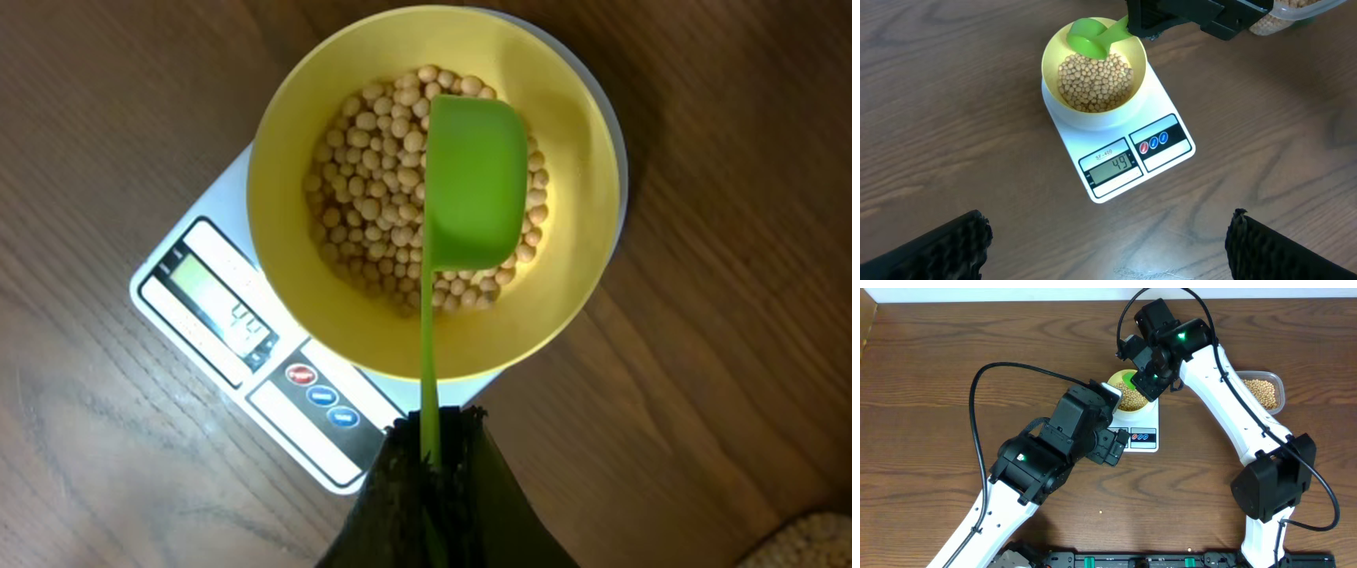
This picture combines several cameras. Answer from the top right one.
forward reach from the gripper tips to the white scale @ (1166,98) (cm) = 26
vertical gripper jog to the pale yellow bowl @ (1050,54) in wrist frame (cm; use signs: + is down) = -3
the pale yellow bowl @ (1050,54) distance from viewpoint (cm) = 30
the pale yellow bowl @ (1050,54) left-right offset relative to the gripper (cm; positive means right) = -7
